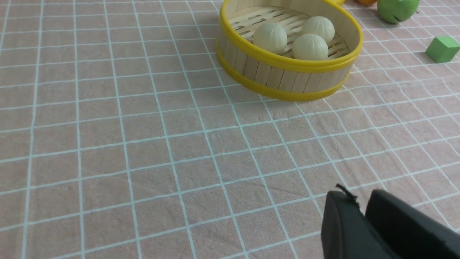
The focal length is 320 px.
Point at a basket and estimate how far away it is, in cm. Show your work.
Position in the image: (286, 78)
Endpoints: (216, 50), (360, 50)
Size in the image = 360 - 216 = 144 px
Real size ~ 21.5 cm
Depth = focal length * real size / size in the image = 320 * 21.5 / 144 = 47.8 cm
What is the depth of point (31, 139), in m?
0.370
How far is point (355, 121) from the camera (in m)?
0.483
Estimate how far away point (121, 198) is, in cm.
34.2
